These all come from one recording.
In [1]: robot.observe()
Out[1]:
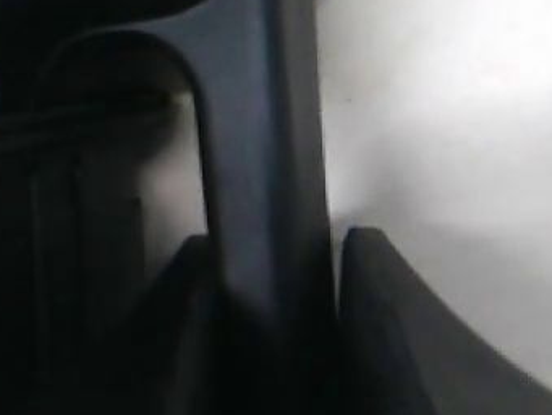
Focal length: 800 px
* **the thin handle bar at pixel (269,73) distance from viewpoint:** 10 centimetres
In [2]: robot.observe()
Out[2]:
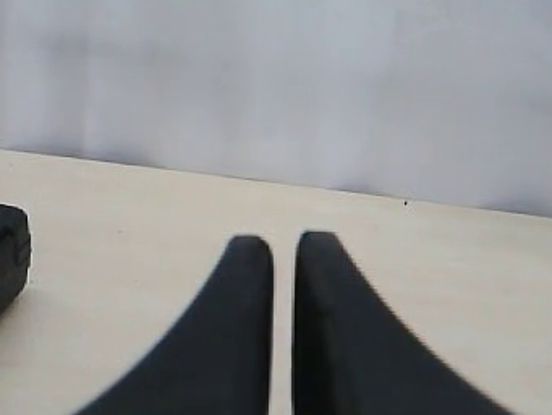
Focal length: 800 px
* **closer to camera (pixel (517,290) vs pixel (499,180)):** pixel (517,290)
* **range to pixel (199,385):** 8 centimetres
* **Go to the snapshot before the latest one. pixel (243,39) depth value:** 10 centimetres
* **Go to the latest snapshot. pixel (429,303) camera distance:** 60 centimetres
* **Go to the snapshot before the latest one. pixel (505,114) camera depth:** 13 centimetres
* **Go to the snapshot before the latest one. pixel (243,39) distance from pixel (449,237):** 5 centimetres
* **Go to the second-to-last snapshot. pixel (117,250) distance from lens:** 14 centimetres
